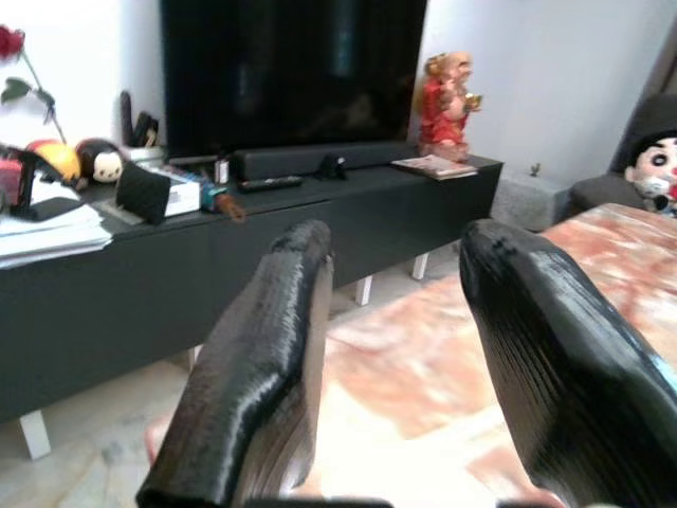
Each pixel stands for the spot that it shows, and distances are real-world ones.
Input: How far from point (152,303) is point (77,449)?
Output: The segment joining point (77,449) and point (152,303) has a length of 15.7 in.
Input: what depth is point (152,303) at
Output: By my estimate, point (152,303) is 34.6 in from the camera.
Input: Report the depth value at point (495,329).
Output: In this image, the depth of point (495,329) is roughly 3.1 in.
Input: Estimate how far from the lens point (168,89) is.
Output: The depth at point (168,89) is 39.1 in.
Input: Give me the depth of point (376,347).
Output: Point (376,347) sits 11.7 in from the camera.
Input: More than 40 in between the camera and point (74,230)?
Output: No.
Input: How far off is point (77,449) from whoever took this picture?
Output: From the lens, point (77,449) is about 37.5 in away.
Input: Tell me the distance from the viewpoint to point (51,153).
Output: Measured from the camera, point (51,153) is 36.6 in away.
